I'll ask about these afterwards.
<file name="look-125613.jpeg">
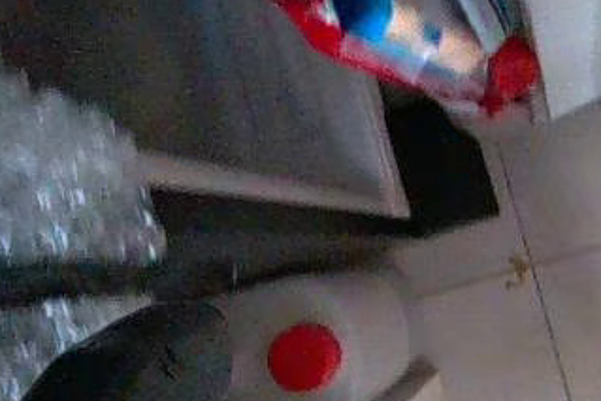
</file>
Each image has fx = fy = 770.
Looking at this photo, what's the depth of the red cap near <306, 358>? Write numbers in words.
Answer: Fifty centimetres
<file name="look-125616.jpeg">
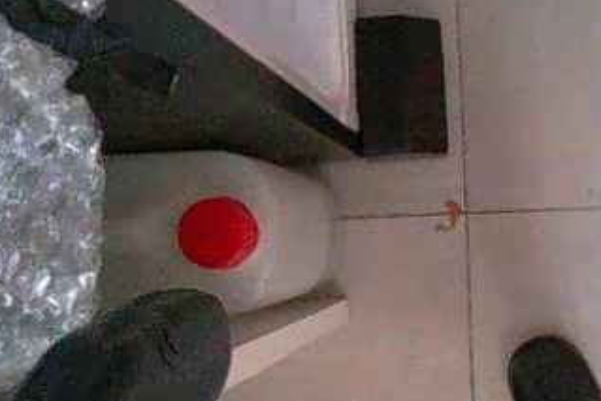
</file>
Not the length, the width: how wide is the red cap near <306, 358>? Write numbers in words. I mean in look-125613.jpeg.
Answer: Five centimetres
